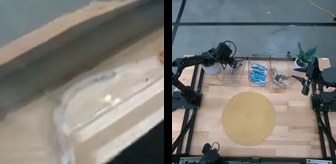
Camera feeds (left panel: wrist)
Q: What distance separates the spot at pixel (144, 88) from the camera (m)?
A: 0.199 m.
Q: Please tell me the depth of the spot at pixel (85, 104) as seen from the camera. Answer in m.
A: 0.201 m.
Q: Report the point-to-point distance between the spot at pixel (143, 118) and the spot at pixel (85, 104). Answer in m.
A: 0.033 m.
Q: How far back from the lens is the spot at pixel (144, 12) (m)?
A: 0.200 m.
Q: Depth reading at the spot at pixel (124, 104) (m)?
A: 0.198 m.
Q: i need the depth for the spot at pixel (143, 118)
Answer in m.
A: 0.194 m.
Q: From this vantage point, how far off is the spot at pixel (103, 48) (m)?
A: 0.204 m.
Q: How far is the spot at pixel (35, 132) from where the picture was taken (m)?
A: 0.200 m.
